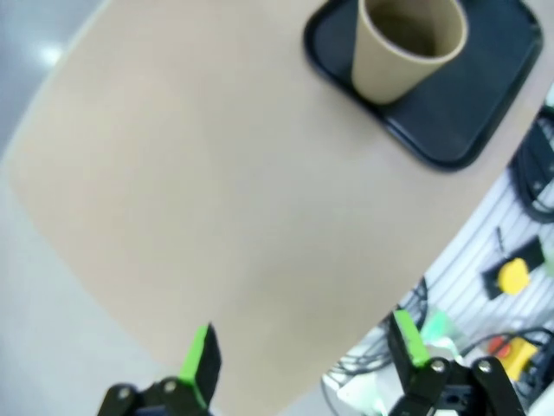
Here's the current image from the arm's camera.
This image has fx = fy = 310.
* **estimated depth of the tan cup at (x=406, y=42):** 282 mm
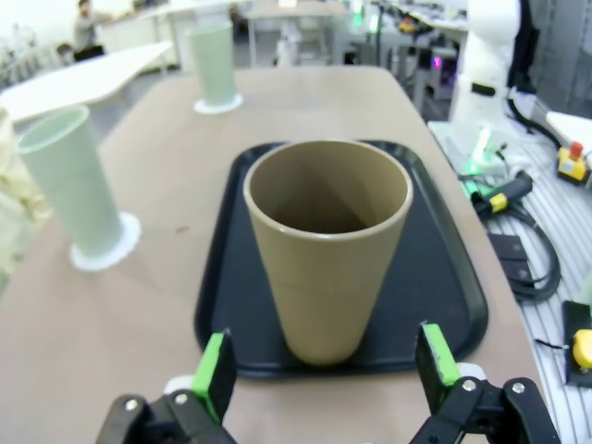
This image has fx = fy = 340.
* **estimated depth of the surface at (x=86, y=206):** 302 mm
